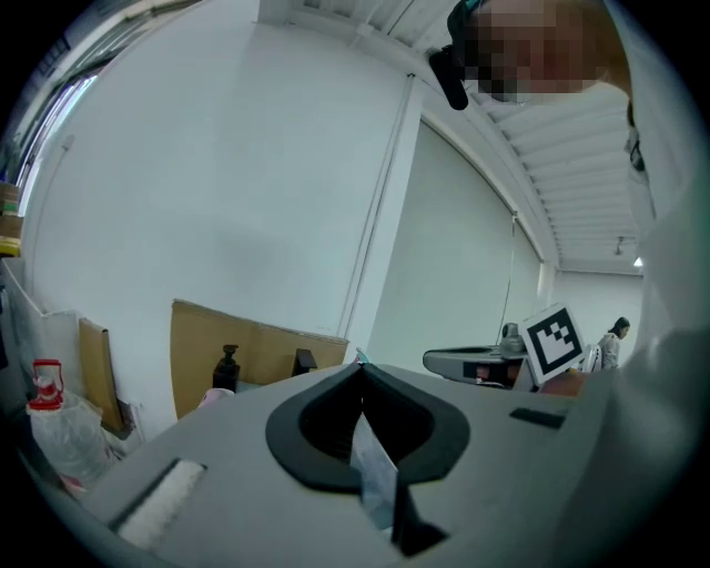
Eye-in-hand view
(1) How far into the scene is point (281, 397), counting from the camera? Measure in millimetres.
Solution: roughly 63 millimetres
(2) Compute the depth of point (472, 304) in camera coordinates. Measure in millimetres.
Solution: roughly 1200 millimetres
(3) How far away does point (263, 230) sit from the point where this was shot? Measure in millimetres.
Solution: roughly 500 millimetres
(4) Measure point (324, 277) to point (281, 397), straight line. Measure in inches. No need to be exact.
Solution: roughly 21 inches
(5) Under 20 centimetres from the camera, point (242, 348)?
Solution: no
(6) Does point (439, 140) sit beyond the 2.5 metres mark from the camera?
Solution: no
